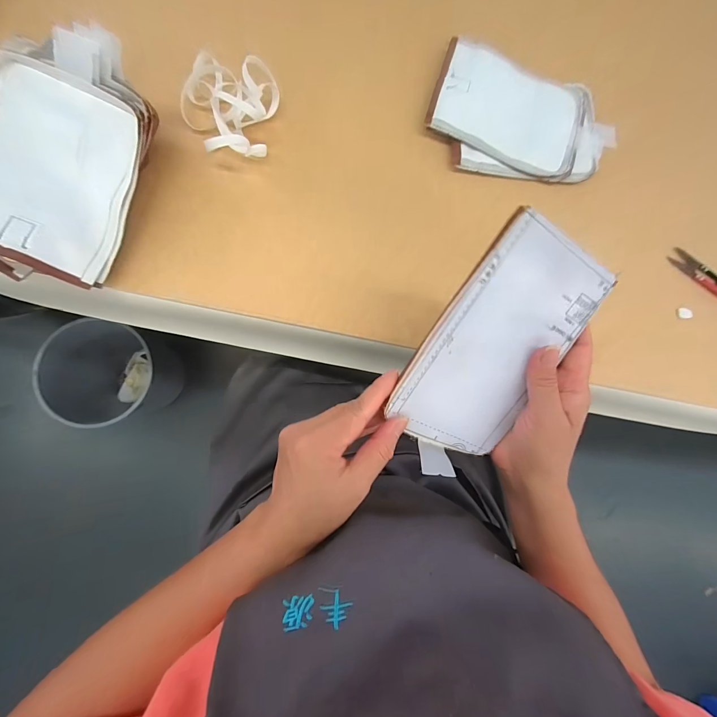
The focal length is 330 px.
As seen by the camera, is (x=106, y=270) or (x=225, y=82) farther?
(x=225, y=82)

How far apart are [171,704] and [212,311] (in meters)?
0.300

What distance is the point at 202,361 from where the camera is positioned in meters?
1.071

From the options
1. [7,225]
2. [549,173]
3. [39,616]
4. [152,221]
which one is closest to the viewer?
[7,225]

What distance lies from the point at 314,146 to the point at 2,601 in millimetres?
1822

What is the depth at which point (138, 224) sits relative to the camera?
35.3cm

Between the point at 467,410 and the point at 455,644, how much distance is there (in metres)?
0.156

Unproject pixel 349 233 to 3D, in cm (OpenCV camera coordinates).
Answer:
(-1.0, -14.1, 37.1)

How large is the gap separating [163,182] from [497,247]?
0.363m

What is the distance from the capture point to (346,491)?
233 mm

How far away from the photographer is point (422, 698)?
147 mm

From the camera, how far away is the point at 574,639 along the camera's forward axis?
194mm

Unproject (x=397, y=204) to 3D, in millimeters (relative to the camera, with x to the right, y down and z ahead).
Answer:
(46, -179, 381)

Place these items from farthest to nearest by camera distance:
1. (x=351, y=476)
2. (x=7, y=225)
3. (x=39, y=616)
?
(x=39, y=616) → (x=7, y=225) → (x=351, y=476)

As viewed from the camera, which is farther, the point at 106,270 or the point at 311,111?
the point at 311,111

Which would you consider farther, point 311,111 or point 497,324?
point 311,111

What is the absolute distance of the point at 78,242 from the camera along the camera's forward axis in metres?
0.312

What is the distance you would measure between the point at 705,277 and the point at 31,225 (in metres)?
0.714

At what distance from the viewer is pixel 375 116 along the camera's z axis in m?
0.382

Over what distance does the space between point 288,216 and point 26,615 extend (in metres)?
1.787

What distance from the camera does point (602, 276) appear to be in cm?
24.6

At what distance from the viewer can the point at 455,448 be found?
11.47 inches

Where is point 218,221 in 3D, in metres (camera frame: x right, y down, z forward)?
(-0.158, -0.154, 0.371)
